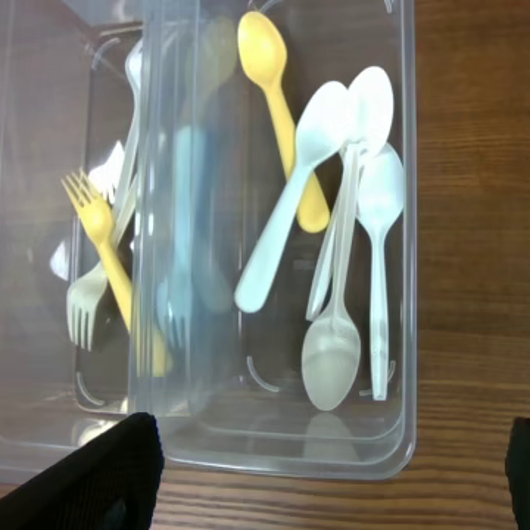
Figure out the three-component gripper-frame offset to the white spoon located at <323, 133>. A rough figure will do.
8 mm to the left, then 20 mm up, then 241 mm forward

